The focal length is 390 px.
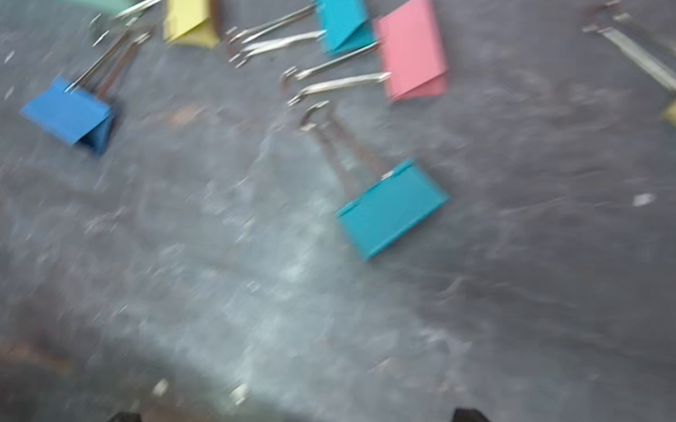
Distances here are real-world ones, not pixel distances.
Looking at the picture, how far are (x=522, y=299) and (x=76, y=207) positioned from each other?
0.933 ft

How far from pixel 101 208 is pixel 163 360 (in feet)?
0.347

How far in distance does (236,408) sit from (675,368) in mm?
227

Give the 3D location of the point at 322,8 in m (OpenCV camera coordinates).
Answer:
(-0.012, -0.125, 0.261)

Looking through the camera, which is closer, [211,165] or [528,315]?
[528,315]

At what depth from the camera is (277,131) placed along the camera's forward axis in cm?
25.1

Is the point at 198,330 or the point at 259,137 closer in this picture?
the point at 198,330

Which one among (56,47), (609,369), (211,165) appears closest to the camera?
(609,369)

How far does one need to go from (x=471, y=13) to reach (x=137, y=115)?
0.231m

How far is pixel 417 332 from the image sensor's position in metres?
0.226

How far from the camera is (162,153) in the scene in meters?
0.256

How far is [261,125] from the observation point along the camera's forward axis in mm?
254

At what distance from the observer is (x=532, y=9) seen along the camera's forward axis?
0.258m

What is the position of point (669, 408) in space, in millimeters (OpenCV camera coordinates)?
(160, 90, 211)

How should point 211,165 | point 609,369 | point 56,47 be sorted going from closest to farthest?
point 609,369, point 211,165, point 56,47

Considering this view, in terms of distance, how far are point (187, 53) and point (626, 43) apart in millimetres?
274

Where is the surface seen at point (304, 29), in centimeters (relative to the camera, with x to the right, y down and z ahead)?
(-2.5, -11.4, 26.4)

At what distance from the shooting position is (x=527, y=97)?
9.71 inches

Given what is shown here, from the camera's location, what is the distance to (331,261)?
23.7 centimetres

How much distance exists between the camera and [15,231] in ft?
0.816

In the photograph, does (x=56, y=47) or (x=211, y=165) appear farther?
(x=56, y=47)

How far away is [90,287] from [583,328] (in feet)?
0.951

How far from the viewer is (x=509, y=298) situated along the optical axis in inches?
8.81
